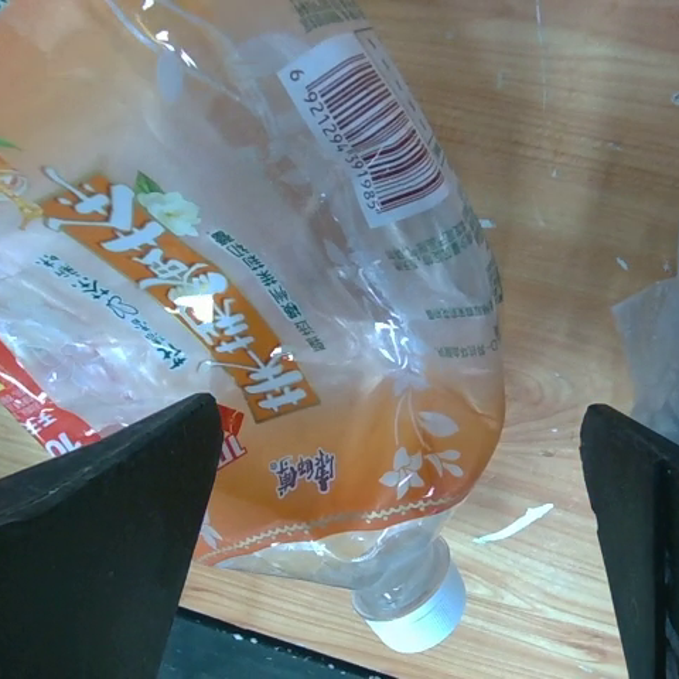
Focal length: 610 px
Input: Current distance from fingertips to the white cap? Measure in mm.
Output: around 67 mm
